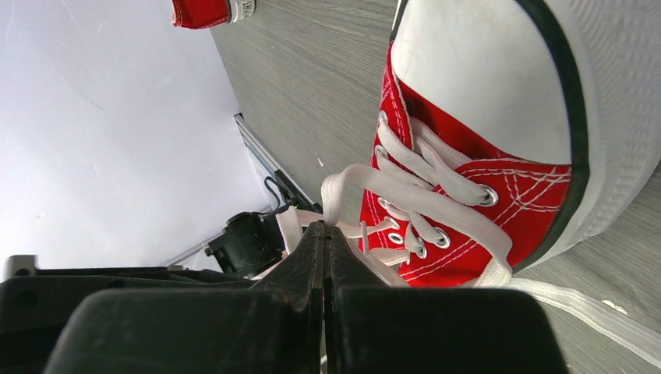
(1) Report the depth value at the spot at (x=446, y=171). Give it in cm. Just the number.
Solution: 11
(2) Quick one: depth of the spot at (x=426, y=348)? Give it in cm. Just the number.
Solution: 3
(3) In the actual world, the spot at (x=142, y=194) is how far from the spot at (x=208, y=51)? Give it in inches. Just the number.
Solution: 13
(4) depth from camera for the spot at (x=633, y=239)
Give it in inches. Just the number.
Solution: 5
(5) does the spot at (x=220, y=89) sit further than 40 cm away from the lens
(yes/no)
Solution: Yes
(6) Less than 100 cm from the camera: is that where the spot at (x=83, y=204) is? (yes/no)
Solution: Yes
